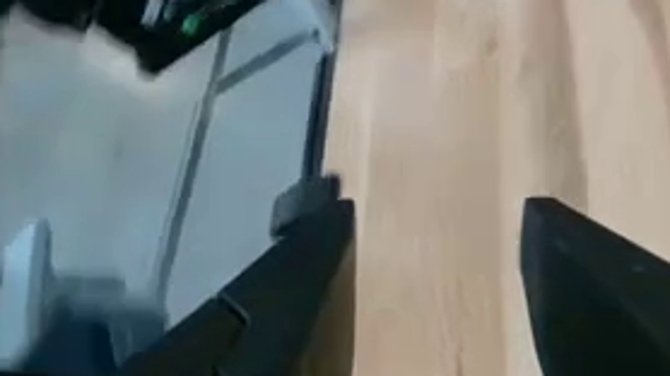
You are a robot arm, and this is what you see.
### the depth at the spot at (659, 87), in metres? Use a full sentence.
The spot at (659, 87) is at a depth of 0.34 metres.

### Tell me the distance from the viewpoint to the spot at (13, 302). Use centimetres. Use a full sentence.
The depth of the spot at (13, 302) is 124 centimetres.

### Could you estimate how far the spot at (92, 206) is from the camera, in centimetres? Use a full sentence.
The distance between the lens and the spot at (92, 206) is 308 centimetres.

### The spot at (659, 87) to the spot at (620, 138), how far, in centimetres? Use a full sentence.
As the crow flies, the spot at (659, 87) to the spot at (620, 138) is 3 centimetres.

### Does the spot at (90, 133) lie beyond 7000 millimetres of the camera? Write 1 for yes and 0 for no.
0

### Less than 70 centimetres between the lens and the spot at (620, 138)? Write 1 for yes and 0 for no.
1

